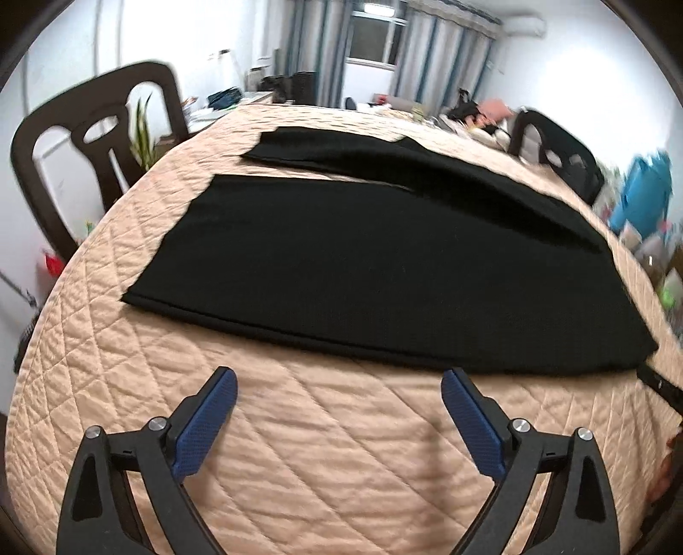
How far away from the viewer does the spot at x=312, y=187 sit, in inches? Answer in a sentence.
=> From where the picture was taken, the spot at x=312, y=187 is about 8 inches away.
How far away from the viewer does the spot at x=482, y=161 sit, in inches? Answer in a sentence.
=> From where the picture was taken, the spot at x=482, y=161 is about 15 inches away.
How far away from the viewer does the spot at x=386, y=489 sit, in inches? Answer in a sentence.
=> From where the picture was taken, the spot at x=386, y=489 is about 3 inches away.
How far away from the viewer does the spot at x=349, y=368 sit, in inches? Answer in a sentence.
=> From where the picture was taken, the spot at x=349, y=368 is about 5 inches away.
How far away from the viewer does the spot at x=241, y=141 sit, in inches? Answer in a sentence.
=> From where the picture was taken, the spot at x=241, y=141 is about 12 inches away.
